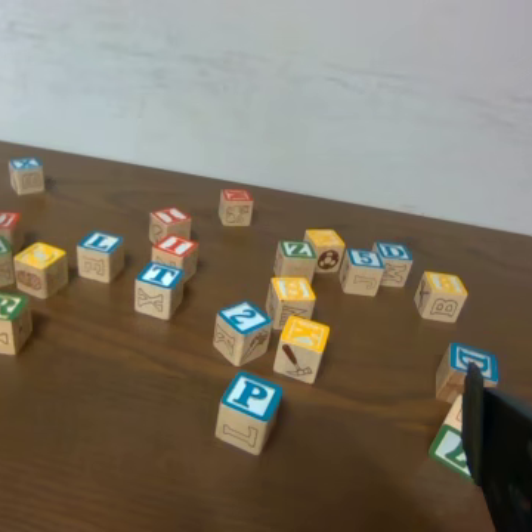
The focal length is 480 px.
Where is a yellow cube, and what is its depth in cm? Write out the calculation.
Pixel: (40, 263)
Opposite edges: (41, 243), (41, 297)
Size in pixels = 297 − 243 = 54 px
Physical size ≈ 4.4 cm
Depth = focal length × physical size ÷ size in pixels = 480 × 4.4 ÷ 54 = 39.1 cm
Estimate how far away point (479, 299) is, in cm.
45.2
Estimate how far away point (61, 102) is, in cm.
62.1
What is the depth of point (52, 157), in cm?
63.4
